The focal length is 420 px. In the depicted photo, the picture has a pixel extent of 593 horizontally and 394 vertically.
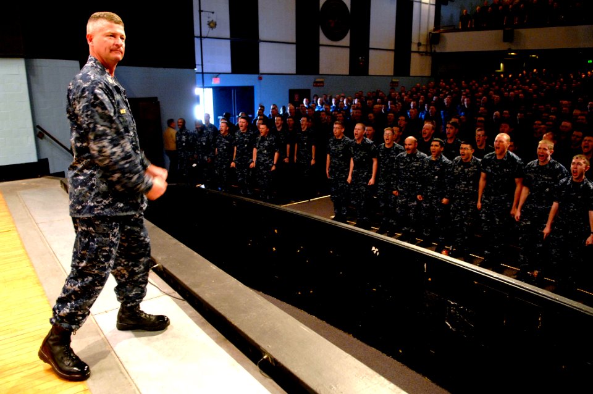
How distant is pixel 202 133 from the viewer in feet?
32.7

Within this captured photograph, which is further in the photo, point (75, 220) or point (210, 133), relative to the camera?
point (210, 133)

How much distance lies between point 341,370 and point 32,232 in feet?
11.3

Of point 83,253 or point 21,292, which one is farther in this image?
point 21,292

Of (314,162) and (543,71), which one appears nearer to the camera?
(314,162)

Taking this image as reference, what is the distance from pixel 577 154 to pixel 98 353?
21.8ft

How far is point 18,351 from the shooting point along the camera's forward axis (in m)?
2.24

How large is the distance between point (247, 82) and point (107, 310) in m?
12.9

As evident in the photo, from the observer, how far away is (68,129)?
7672 mm

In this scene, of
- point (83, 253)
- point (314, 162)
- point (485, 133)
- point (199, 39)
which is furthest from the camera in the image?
point (199, 39)

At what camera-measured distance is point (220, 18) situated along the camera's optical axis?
1347 cm

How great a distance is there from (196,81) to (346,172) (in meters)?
6.88

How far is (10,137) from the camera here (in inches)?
262

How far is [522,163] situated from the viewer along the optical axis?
5531mm

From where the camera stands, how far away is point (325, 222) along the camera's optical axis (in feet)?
13.6

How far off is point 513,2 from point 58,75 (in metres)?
19.3

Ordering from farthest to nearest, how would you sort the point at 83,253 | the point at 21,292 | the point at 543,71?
the point at 543,71, the point at 21,292, the point at 83,253

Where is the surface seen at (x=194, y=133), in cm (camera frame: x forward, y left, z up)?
(1007, 246, 155)

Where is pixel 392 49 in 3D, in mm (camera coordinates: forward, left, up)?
(19953, -4606, 7094)

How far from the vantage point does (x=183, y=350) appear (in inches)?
89.8

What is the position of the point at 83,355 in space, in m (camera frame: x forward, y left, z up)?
(2.19, 1.12, -0.83)

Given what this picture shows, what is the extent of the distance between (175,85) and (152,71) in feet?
2.37

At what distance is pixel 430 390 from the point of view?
11.3 ft
